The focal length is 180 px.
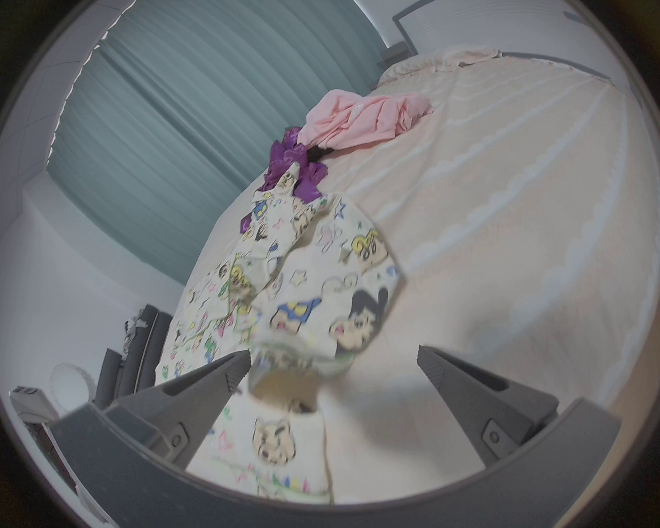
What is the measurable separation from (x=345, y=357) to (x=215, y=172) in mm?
1725

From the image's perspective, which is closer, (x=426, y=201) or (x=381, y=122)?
(x=426, y=201)

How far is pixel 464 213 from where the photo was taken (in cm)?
12.1

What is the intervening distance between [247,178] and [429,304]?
1666 mm

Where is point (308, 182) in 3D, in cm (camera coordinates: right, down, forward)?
(-3.9, -15.5, 31.7)

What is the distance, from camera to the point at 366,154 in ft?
0.95

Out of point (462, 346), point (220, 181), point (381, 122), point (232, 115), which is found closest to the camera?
point (462, 346)

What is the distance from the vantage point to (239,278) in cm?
21.4

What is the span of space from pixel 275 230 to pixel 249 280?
0.09 meters

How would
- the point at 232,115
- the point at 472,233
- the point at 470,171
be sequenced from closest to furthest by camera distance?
the point at 472,233, the point at 470,171, the point at 232,115

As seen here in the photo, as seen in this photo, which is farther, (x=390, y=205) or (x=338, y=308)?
(x=390, y=205)

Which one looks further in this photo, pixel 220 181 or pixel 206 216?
pixel 206 216

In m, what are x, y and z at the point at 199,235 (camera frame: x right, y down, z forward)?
(-1.364, -0.296, 1.588)

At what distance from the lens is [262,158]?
128.6 centimetres

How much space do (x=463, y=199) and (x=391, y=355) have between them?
141mm

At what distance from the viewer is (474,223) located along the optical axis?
0.363 ft

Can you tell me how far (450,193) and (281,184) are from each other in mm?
306

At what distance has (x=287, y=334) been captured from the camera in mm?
130

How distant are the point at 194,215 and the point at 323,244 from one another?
6.080 feet

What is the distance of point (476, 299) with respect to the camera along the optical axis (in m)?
0.09

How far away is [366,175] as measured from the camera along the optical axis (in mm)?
247

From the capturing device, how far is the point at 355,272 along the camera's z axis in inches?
6.03

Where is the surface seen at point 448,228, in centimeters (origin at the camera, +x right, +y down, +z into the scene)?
(9.4, -2.9, 12.4)
